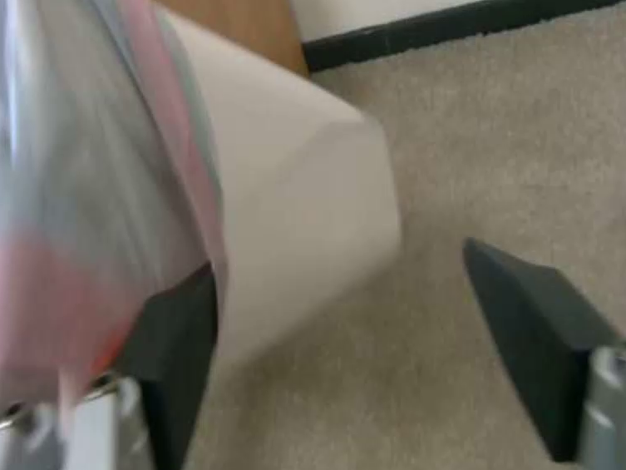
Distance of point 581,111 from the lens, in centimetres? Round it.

Somewhere near 61cm.

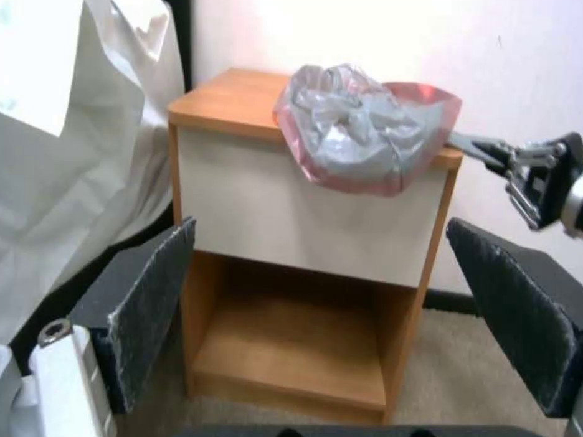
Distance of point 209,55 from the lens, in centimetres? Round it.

Somewhere near 69cm.

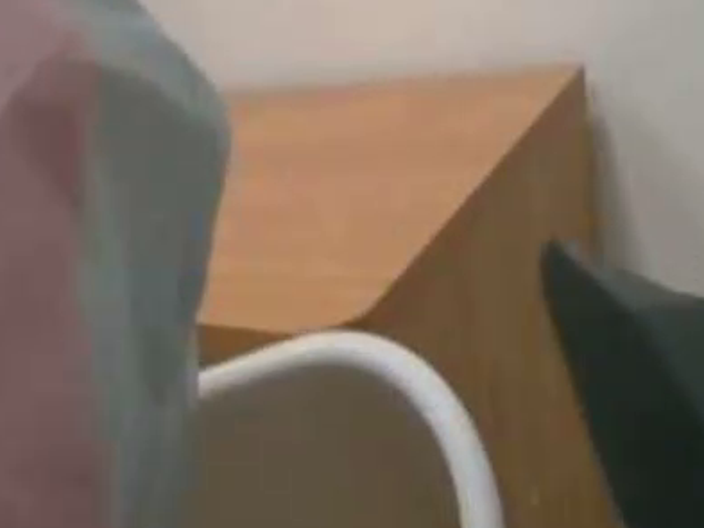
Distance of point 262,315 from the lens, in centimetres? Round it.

Somewhere near 35cm.

